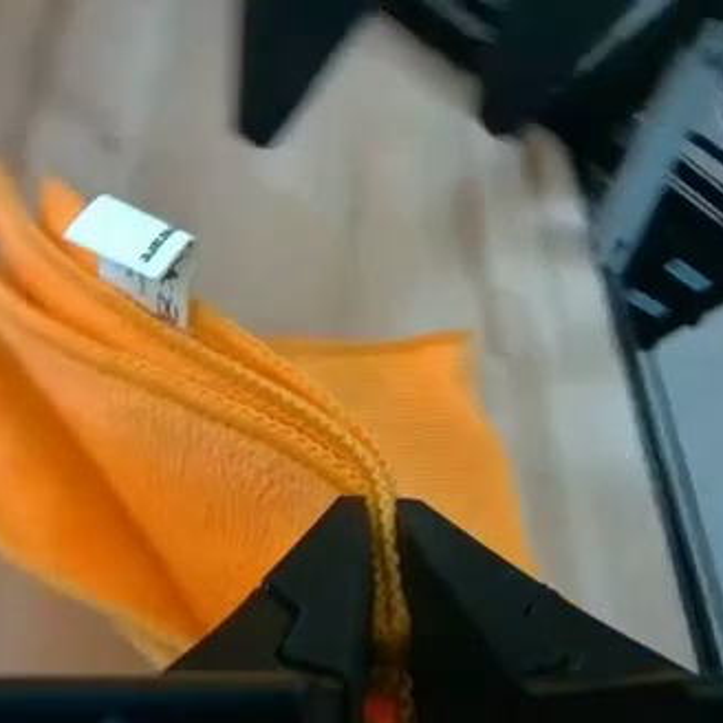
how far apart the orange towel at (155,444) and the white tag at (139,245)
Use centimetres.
3 centimetres
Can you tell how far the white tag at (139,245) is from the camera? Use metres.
0.12 metres
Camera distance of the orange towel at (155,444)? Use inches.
5 inches
